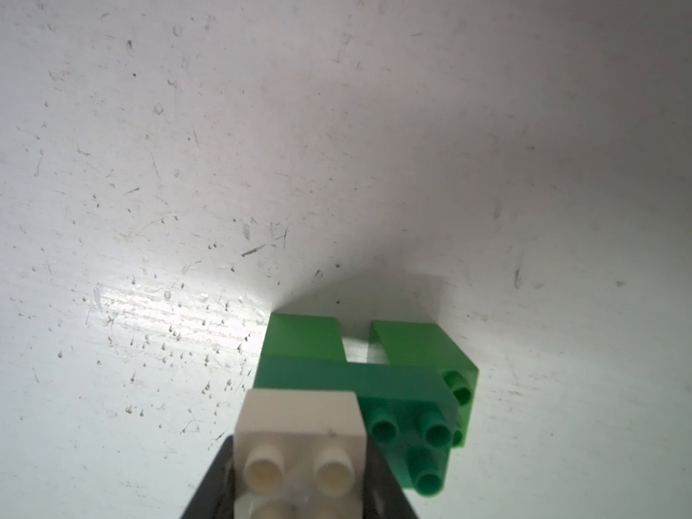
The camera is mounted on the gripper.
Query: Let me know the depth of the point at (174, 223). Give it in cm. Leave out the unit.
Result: 13
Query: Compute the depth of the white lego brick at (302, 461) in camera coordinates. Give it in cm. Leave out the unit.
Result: 7
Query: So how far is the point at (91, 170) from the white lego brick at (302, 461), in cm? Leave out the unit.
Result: 14
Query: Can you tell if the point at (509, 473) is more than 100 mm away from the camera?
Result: Yes.
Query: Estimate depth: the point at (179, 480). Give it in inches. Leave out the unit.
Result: 6
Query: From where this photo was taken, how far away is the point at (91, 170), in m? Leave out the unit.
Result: 0.12
